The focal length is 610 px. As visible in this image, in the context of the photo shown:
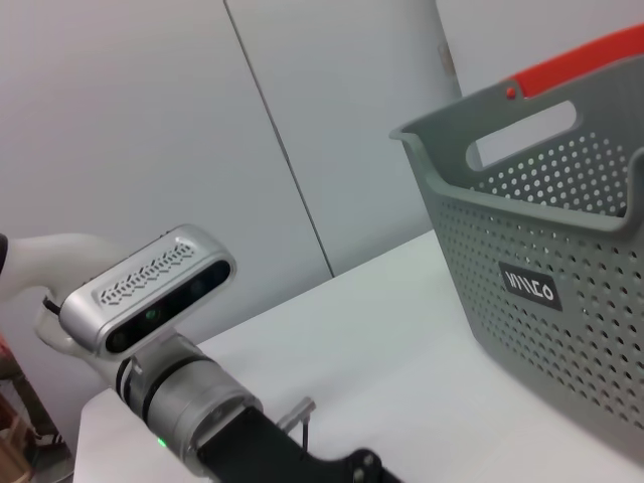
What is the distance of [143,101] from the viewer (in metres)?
0.766

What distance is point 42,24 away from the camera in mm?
718

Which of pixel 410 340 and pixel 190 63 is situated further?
pixel 190 63

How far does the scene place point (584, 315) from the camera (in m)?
0.322

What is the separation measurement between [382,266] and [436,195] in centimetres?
38.3

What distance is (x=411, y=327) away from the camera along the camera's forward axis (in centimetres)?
61.3

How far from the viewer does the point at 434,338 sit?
57.5cm

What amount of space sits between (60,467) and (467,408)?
2611 millimetres

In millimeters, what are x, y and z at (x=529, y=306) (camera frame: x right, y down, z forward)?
(123, 39, 376)

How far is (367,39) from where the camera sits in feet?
2.726

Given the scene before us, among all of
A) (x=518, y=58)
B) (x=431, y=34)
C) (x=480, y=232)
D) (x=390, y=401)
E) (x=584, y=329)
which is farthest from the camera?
(x=431, y=34)

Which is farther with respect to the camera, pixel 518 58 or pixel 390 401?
pixel 518 58

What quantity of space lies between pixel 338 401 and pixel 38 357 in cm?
45.7

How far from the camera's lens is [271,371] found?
0.643 metres

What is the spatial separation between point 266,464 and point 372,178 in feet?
1.863

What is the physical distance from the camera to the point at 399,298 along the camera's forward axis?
690 millimetres

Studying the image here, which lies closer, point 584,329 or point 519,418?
point 584,329

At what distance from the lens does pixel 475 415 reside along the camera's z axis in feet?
1.469

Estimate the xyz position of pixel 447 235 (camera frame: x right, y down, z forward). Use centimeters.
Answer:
(9.1, -0.6, 46.6)

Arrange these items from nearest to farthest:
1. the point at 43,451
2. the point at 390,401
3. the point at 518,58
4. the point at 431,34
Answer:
the point at 390,401, the point at 518,58, the point at 431,34, the point at 43,451

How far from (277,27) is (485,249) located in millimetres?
516

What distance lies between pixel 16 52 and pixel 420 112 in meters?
0.518

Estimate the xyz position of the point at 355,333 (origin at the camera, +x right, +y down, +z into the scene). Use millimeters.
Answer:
(29, 96, 650)
